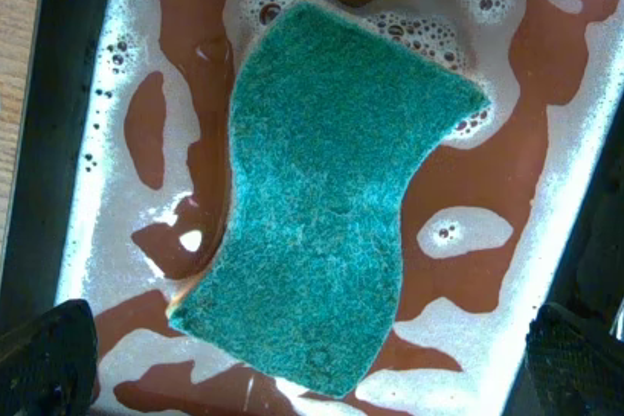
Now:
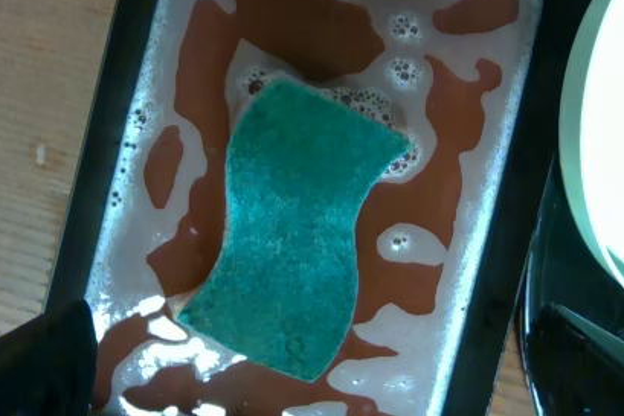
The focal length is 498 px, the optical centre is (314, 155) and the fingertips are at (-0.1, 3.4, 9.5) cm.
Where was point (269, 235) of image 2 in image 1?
[287, 219]
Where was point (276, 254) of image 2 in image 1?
[296, 245]
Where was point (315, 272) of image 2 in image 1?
[346, 266]
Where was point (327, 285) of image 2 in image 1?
[362, 282]
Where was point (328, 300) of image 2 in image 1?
[363, 301]
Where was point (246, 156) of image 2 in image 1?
[255, 113]
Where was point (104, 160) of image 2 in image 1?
[69, 113]
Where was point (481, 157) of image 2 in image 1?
[577, 114]
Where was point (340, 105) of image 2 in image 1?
[388, 42]
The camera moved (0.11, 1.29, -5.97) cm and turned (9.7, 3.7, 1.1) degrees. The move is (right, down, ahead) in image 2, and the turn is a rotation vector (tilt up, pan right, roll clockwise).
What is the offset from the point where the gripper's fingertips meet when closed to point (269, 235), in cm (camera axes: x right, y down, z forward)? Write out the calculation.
Match in image 1: (287, 219)
Lens distortion: small
Without the rotation = (287, 219) rotated by (-9.7, -3.7, -1.1) degrees = (255, 309)
Parallax in y = 309 - 235 = 74 px
Pixels from centre = 309 - 155 = 154 px
Depth = (focal length · move down - pixels from centre · move ahead) / parallax = (498 · 1.29 - 154 · (-5.97)) / 74 = (642.42 - (-919.38)) / 74 = 1561.8 / 74 = 21.1 cm
Right of the camera = (x - centre x) · depth / focal length = (269 - 314) · 21.1 / 498 = -1.9 cm
Down from the camera = (y - centre y) · depth / focal length = (235 - 155) · 21.1 / 498 = 3.4 cm
Offset = (right, down, depth) - fingertips = (-1.9, 3.4, 21.1) - (-0.1, 3.4, 9.5) = (-1.8, 0.0, 11.6) cm
Between the fingers? no
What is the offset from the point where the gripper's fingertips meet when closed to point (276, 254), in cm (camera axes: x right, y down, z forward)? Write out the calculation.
Match in image 1: (296, 245)
Lens distortion: small
Without the rotation = (296, 245) rotated by (-9.7, -3.7, -1.1) degrees = (265, 337)
Parallax in y = 337 - 254 = 83 px
Pixels from centre = 337 - 155 = 182 px
Depth = (focal length · move down - pixels from centre · move ahead) / parallax = (498 · 1.29 - 182 · (-5.97)) / 83 = (642.42 - (-1086.54)) / 83 = 1728.96 / 83 = 20.8 cm
Right of the camera = (x - centre x) · depth / focal length = (276 - 314) · 20.8 / 498 = -1.6 cm
Down from the camera = (y - centre y) · depth / focal length = (254 - 155) · 20.8 / 498 = 4.1 cm
Offset = (right, down, depth) - fingertips = (-1.6, 4.1, 20.8) - (-0.1, 3.4, 9.5) = (-1.5, 0.7, 11.3) cm
Between the fingers? no
